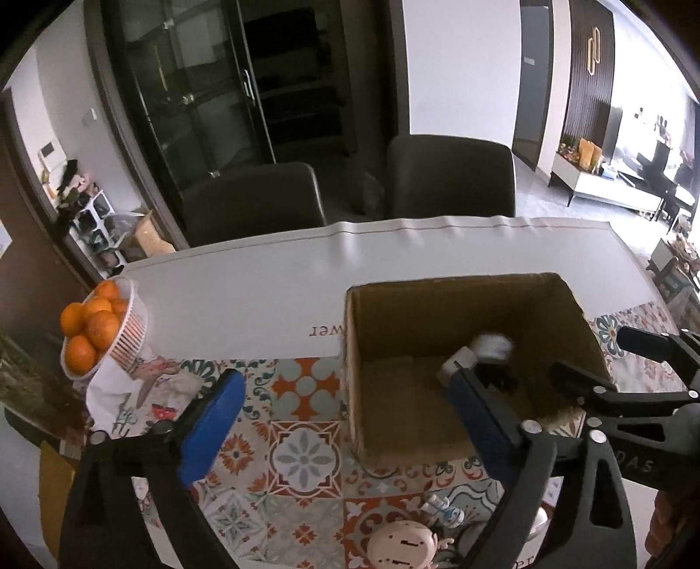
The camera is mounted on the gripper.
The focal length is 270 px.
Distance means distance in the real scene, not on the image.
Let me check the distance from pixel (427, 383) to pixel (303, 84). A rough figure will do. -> Around 303 centimetres, point to point.
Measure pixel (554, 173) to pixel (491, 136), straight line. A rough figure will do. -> ~156 centimetres
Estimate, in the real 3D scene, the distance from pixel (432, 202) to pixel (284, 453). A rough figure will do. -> I get 68 centimetres.
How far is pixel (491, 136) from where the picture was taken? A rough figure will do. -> It's about 109 centimetres away.
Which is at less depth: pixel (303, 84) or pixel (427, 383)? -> It's pixel (427, 383).
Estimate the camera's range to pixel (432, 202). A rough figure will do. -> 68 centimetres.
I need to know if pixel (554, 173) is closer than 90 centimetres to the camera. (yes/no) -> No.
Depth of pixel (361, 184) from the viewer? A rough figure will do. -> 155 centimetres from the camera.
